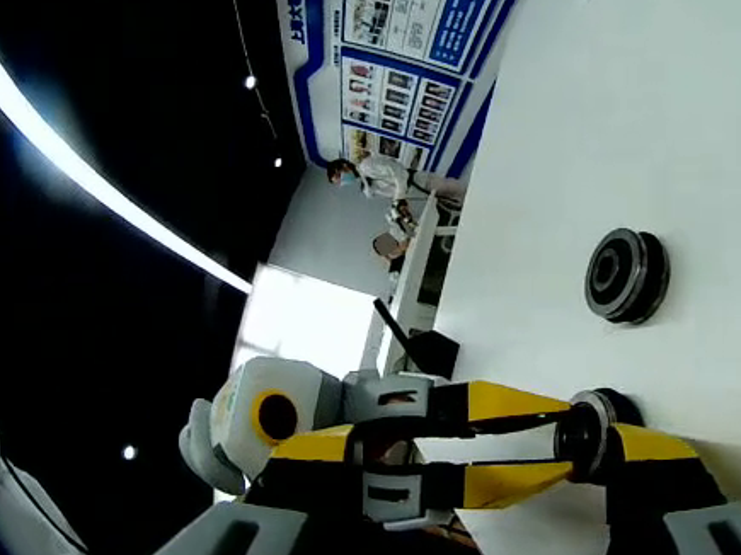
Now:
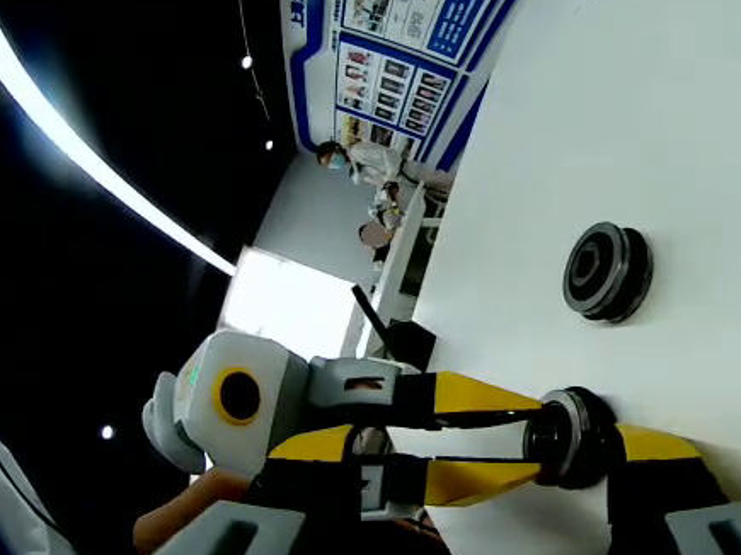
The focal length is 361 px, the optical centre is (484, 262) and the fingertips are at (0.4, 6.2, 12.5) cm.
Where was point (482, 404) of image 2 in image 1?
[514, 409]
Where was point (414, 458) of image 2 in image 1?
[451, 465]
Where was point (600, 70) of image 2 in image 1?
[605, 75]
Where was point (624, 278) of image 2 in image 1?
[643, 281]
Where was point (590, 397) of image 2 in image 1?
[616, 397]
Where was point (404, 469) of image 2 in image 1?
[441, 476]
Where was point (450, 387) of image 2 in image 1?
[482, 395]
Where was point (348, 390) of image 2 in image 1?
[382, 405]
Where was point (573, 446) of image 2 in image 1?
[602, 444]
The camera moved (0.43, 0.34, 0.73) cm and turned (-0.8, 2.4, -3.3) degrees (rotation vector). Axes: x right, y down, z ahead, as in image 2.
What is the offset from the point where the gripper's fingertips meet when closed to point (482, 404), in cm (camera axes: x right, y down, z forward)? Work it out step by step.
In image 1: (514, 409)
Lens distortion: small
Corrected for the turn = (514, 409) rotated by (0.8, -2.4, 3.3) degrees = (490, 404)
Disparity in x = 490 − 482 = 8 px, too small to triangulate
Depth ≈ 14.2 cm
Right of the camera ≈ -0.1 cm
Down from the camera ≈ 5.9 cm
From the fingertips = (right, down, depth) − fingertips = (-0.1, 5.9, 14.2) − (0.4, 6.2, 12.5) = (-0.5, -0.3, 1.7) cm
Between the fingers? no
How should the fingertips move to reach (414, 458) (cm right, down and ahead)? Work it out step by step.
In image 1: (451, 465)
Lens distortion: too large to triangulate
Depth ≈ 13.4 cm
Right of the camera ≈ -2.9 cm
Down from the camera ≈ 8.3 cm
From the fingertips = (right, down, depth) − fingertips = (-2.9, 8.3, 13.4) − (0.4, 6.2, 12.5) = (-3.3, 2.1, 0.9) cm
Between the fingers? no
